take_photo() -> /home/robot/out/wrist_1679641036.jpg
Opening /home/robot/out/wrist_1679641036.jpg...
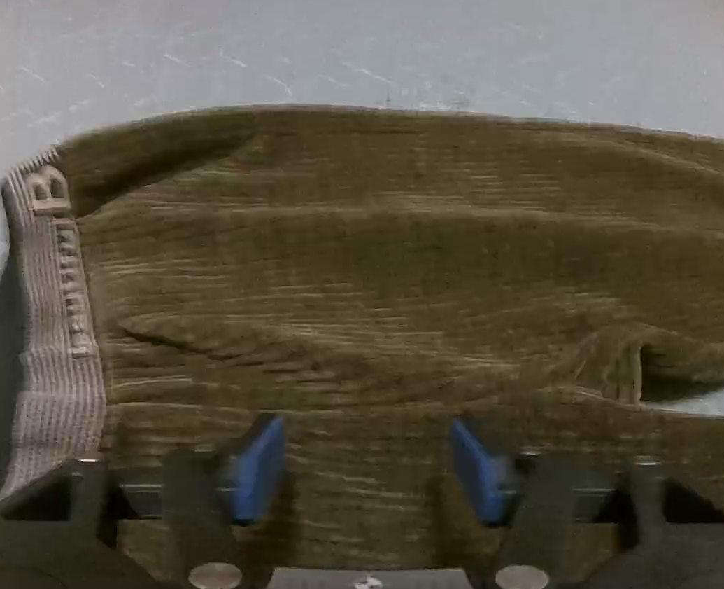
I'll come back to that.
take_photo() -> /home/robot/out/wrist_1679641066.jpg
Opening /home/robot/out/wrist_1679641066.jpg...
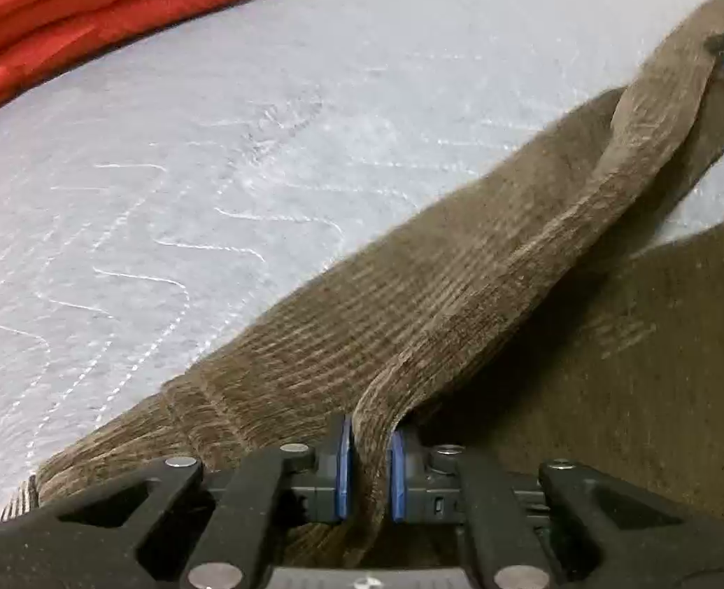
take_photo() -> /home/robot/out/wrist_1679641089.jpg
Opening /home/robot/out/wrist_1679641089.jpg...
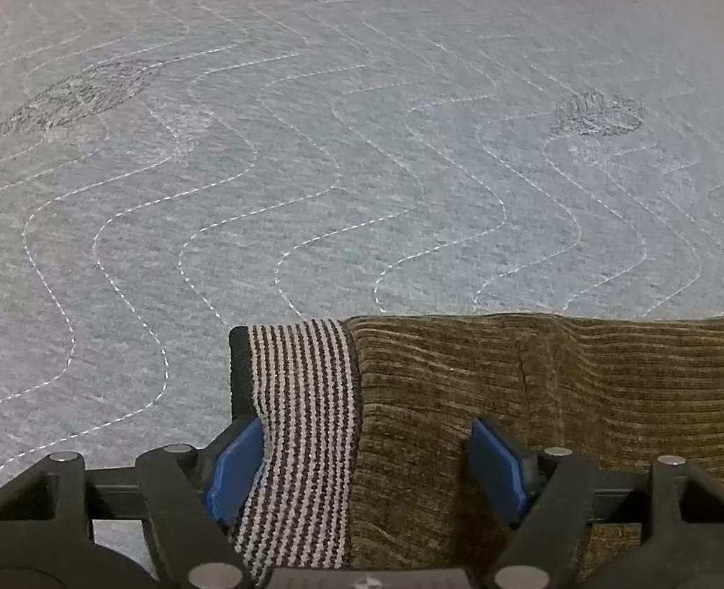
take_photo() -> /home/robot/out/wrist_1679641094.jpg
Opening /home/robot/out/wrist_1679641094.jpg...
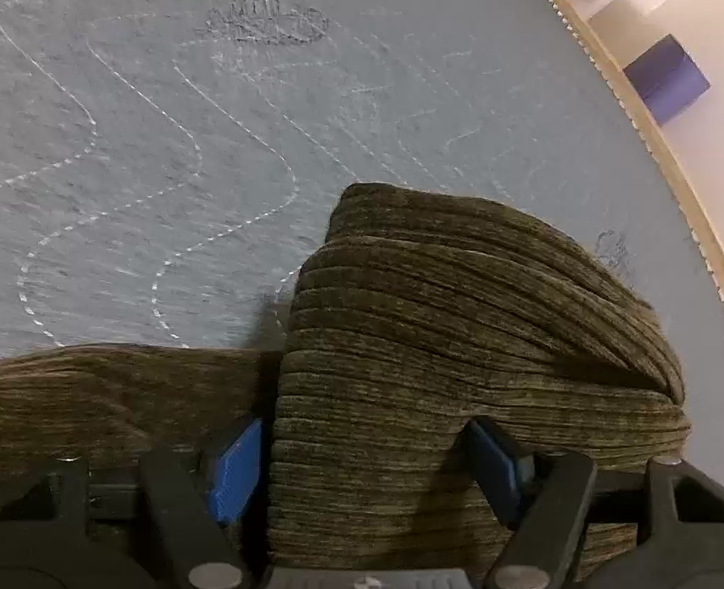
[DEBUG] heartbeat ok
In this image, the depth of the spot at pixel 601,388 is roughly 14.1 cm.
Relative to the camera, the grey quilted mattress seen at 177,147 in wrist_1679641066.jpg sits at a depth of 44.3 cm.
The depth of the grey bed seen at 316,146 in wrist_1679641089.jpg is 34.0 cm.
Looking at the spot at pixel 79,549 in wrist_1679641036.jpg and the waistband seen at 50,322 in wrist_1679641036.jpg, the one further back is the waistband seen at 50,322 in wrist_1679641036.jpg.
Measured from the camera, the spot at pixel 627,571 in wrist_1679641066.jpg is 6.0 cm away.
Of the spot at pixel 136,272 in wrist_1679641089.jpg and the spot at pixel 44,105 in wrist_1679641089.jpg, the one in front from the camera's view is the spot at pixel 136,272 in wrist_1679641089.jpg.
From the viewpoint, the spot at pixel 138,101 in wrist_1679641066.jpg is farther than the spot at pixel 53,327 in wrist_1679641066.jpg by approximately 20.6 cm.
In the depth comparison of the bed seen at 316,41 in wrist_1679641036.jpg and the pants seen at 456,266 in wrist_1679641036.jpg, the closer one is the pants.
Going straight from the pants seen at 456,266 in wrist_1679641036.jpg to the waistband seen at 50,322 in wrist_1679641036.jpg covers 21.6 cm.
